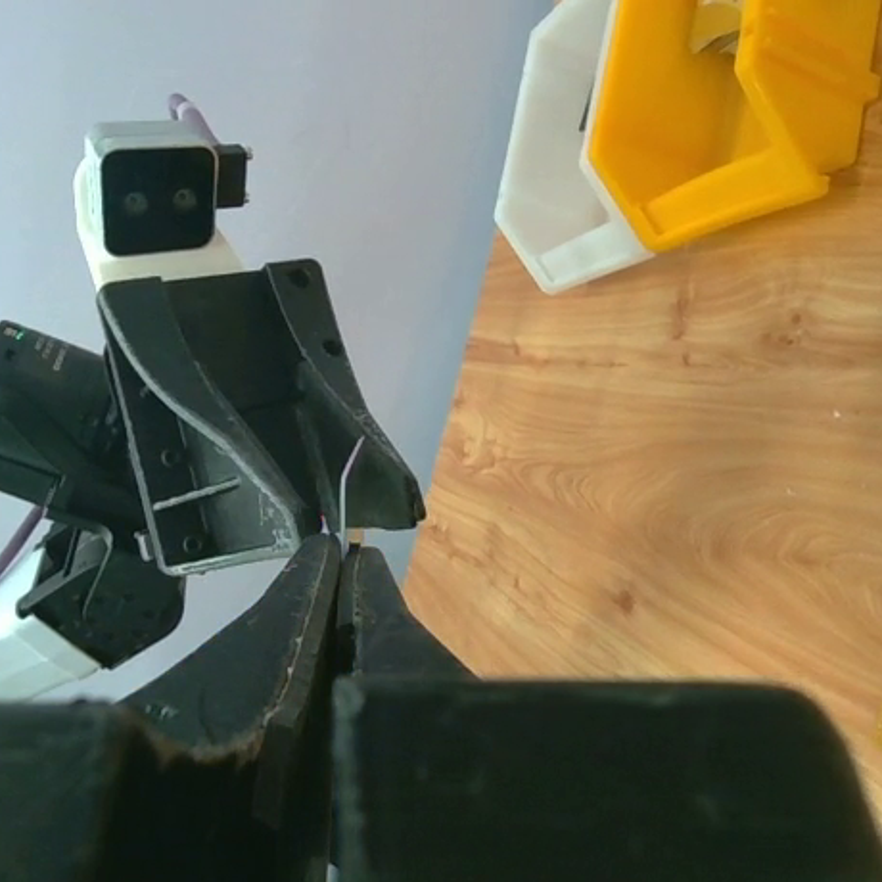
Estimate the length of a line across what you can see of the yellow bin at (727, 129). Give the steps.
Physical size ≈ 13.3 cm
Edges: (593, 125), (859, 125)
Size in the image = 859 - 593 = 266 px
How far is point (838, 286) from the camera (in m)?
0.371
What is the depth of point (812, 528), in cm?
35.7
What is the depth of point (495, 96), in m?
0.813
